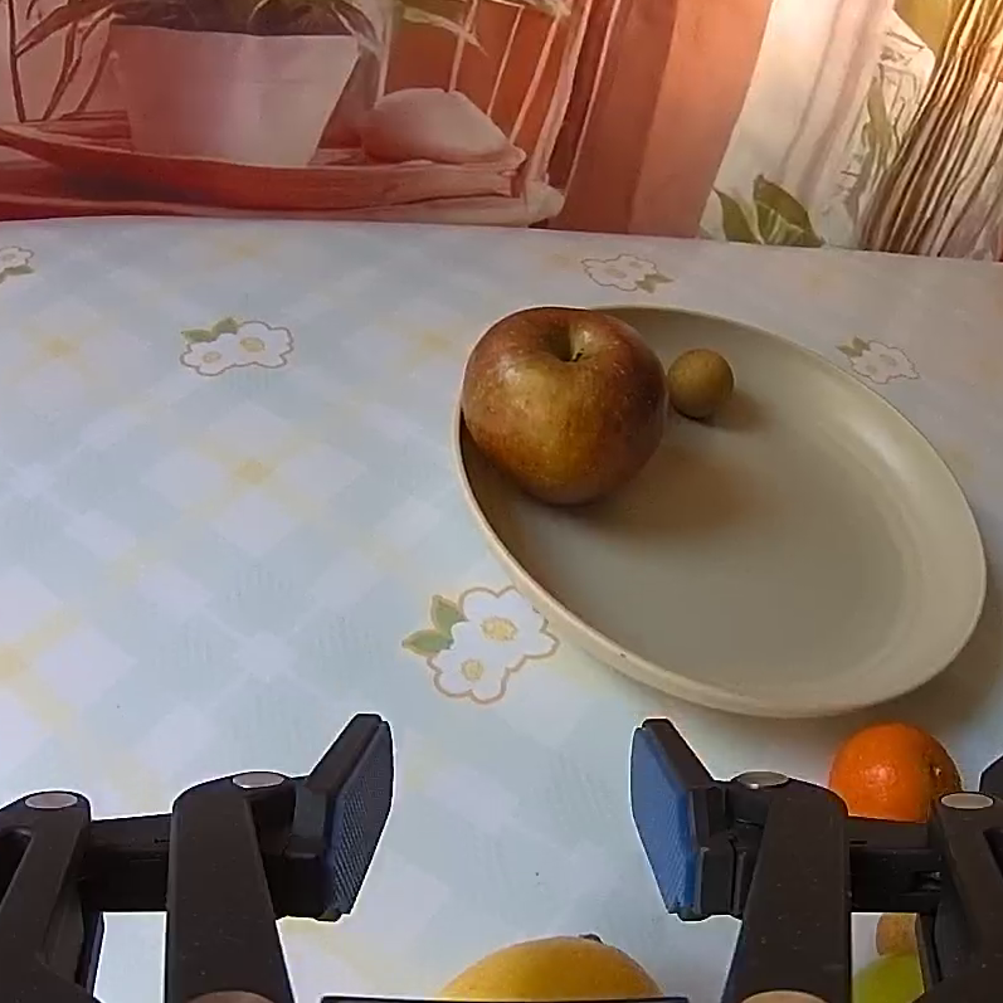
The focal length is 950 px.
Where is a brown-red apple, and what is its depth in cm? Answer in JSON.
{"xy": [565, 404], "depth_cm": 28.0}
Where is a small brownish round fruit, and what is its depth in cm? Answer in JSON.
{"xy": [700, 381], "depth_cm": 36.0}
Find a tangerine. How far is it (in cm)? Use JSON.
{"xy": [894, 769], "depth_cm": 23.5}
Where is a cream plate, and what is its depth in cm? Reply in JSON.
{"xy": [778, 594], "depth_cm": 31.1}
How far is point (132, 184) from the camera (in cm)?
51.3
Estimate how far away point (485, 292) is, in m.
0.420
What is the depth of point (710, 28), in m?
0.529
